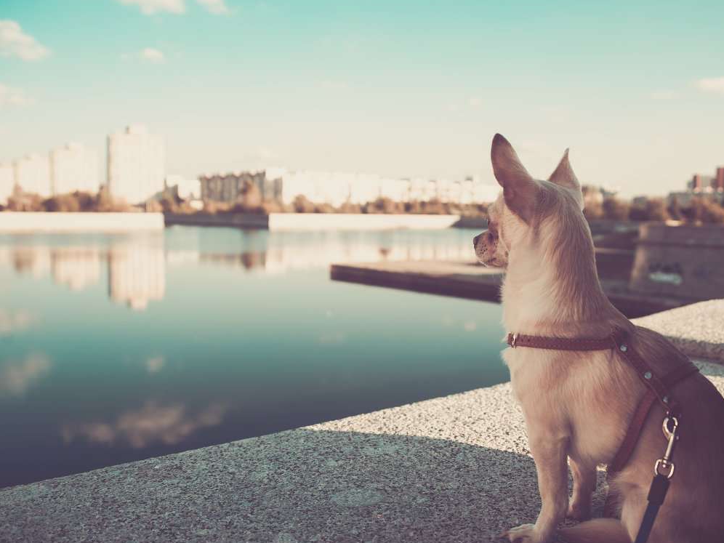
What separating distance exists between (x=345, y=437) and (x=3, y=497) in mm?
2274

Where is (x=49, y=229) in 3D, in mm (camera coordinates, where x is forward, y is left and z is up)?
(64910, 36071, 4852)

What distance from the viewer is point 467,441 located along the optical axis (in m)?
4.34

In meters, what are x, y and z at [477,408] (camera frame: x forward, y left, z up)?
(5.25, -1.09, -1.28)

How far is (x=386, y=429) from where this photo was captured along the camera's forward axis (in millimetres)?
4608

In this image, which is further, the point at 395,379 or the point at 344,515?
the point at 395,379

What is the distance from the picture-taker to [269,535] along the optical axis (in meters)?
2.95

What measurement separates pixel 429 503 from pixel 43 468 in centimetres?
678

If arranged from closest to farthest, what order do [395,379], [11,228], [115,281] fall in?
[395,379], [115,281], [11,228]

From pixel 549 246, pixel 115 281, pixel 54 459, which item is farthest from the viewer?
pixel 115 281

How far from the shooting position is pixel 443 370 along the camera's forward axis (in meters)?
12.4

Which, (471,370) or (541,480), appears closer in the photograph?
(541,480)

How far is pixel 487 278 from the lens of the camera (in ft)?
69.8

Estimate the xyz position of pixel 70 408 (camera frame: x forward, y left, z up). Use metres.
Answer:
(10.30, 5.35, -2.50)

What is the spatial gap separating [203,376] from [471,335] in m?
7.27

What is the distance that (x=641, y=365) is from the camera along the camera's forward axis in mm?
2320

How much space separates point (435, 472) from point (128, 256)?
3769cm

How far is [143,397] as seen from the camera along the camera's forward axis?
425 inches

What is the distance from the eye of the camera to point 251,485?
3.55 m

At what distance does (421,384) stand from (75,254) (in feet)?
112

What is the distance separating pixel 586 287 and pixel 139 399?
1007 centimetres

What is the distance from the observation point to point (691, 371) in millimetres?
2376

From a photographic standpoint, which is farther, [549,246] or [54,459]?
[54,459]
